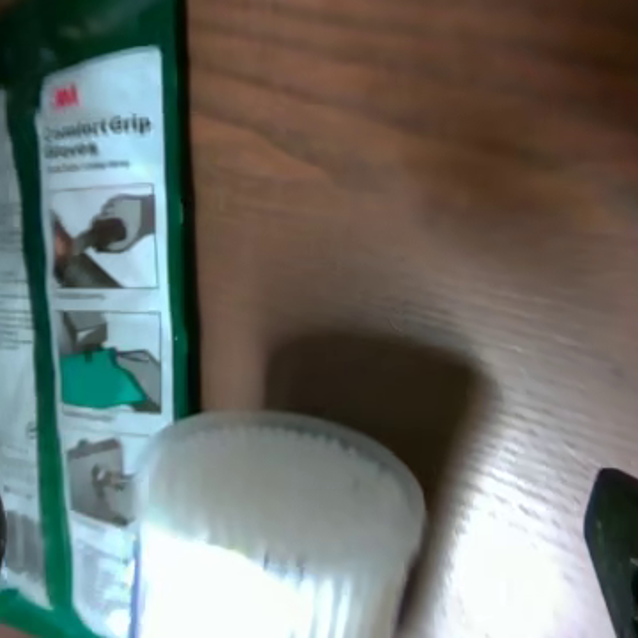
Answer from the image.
Give me the in-plane correction for aiming the gripper at the pack seen at (71,114). Give it in mm.
=> 84 millimetres left; 50 millimetres up
Report the distance the pack seen at (71,114) lies ahead of the fingertips along the gripper's heading. Give it in mm.
=> 163 millimetres
